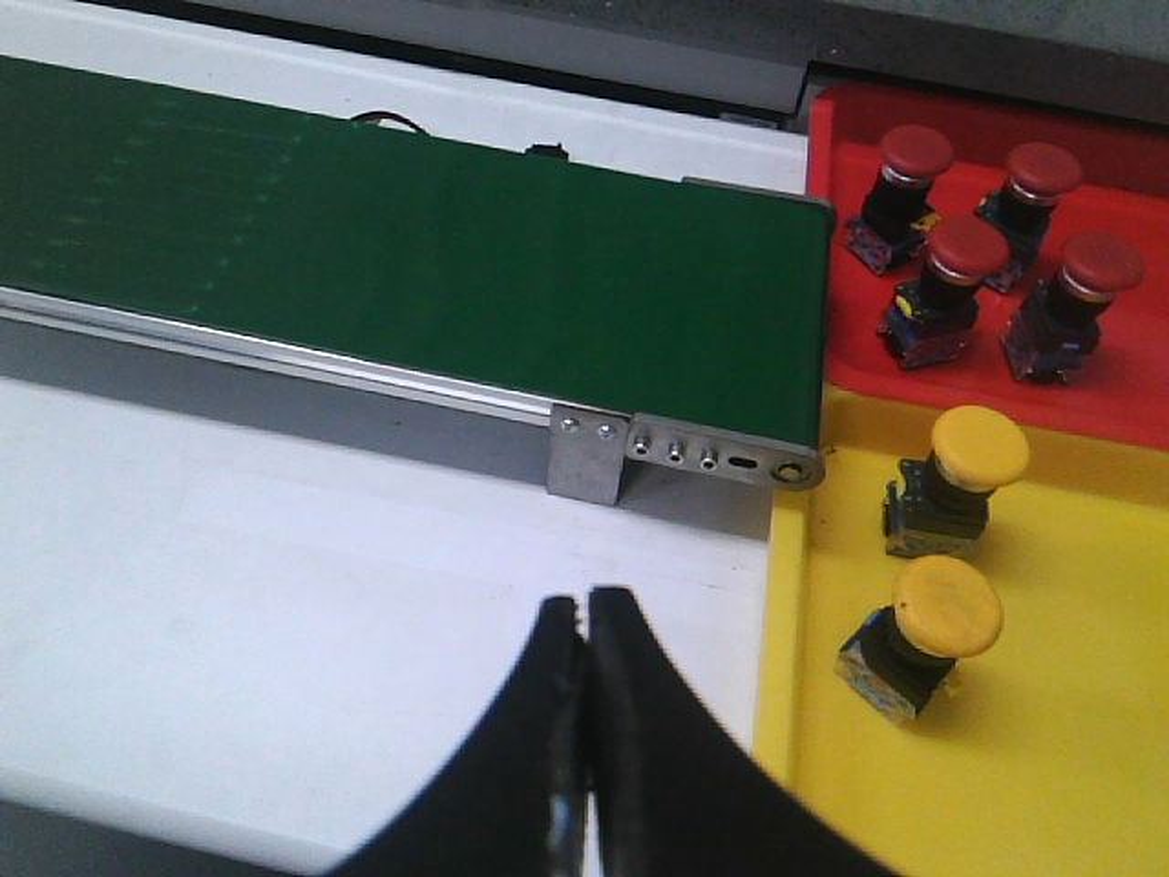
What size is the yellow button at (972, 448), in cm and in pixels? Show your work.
Physical size ≈ 3.6 cm
Edge pixels: (939, 459), (1022, 432)
Apparent size = √((1022 − 939)² + (459 − 432)²) = 87 px
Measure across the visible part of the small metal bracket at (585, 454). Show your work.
Physical size ≈ 3.3 cm
Edge pixels: (550, 448), (624, 461)
Apparent size = √((624 − 550)² + (461 − 448)²) = 75 px
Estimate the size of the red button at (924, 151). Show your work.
Physical size ≈ 3.6 cm
Edge pixels: (881, 151), (952, 151)
Apparent size = 952 − 881 = 71 px
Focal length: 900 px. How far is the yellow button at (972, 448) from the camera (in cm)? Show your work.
Depth = focal length × physical size / apparent size = 900 × 3.6 / 87 = 37.2 cm
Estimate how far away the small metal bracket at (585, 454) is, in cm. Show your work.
Depth = focal length × physical size / apparent size = 900 × 3.3 / 75 = 39.6 cm
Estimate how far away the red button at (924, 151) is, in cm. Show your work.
Depth = focal length × physical size / apparent size = 900 × 3.6 / 71 = 45.6 cm
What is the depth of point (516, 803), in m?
0.07
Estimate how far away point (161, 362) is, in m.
0.46
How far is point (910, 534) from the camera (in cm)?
39.7
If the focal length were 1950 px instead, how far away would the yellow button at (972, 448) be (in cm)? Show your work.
Depth = focal length × physical size / apparent size = 1950 × 3.6 / 87 = 80.7 cm
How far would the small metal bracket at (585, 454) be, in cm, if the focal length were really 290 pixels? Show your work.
Depth = focal length × physical size / apparent size = 290 × 3.3 / 75 = 12.8 cm
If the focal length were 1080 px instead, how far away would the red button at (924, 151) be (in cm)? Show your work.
Depth = focal length × physical size / apparent size = 1080 × 3.6 / 71 = 54.8 cm
